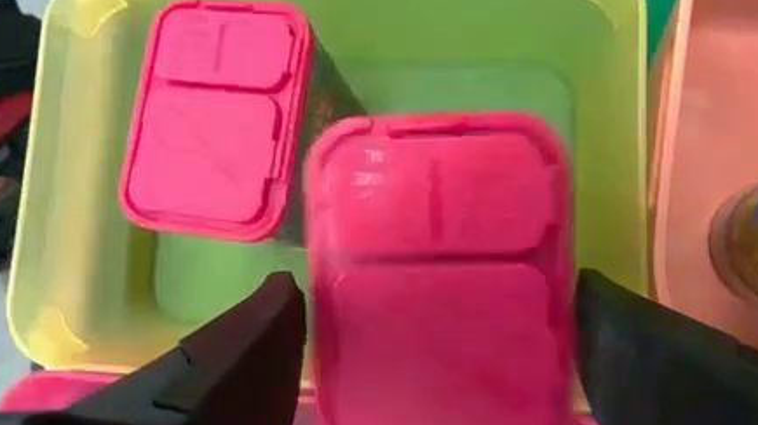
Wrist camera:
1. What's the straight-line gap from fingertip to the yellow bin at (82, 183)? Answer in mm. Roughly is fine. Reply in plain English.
Right now, the yellow bin at (82, 183) is 144 millimeters from the gripper tips.
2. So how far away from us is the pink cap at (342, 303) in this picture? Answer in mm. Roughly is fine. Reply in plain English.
The picture puts the pink cap at (342, 303) at a depth of 98 millimeters.
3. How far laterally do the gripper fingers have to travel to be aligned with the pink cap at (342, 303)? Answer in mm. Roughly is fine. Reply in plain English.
The TCP must translate sideways to align with the pink cap at (342, 303), by 17 millimeters left.
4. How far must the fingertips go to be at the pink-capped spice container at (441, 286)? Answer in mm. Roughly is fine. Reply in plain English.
Right now, the pink-capped spice container at (441, 286) is 14 millimeters from the gripper tips.
